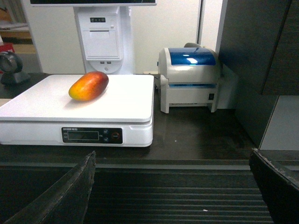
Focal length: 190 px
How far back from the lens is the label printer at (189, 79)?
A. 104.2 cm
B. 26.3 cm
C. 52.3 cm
C.

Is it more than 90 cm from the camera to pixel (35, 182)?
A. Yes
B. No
B.

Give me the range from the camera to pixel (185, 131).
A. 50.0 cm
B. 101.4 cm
A.

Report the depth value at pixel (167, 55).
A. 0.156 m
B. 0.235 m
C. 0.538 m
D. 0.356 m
C.

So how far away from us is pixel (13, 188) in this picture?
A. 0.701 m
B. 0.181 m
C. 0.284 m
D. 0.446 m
D.

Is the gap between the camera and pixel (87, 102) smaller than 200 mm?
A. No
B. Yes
A.

